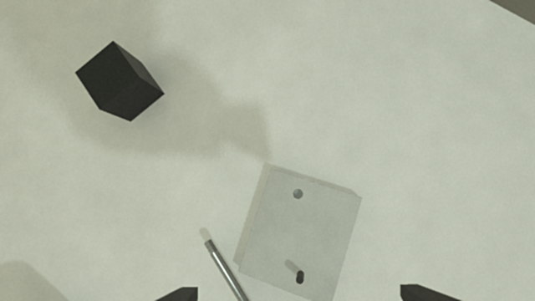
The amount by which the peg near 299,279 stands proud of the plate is 1.5 centimetres.
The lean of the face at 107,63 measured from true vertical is 90 degrees.
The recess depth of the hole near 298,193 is 0.7 centimetres.
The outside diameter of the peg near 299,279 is 0.5 centimetres.
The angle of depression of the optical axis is 78 degrees.
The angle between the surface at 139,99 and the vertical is 0 degrees.
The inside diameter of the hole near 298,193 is 0.8 centimetres.
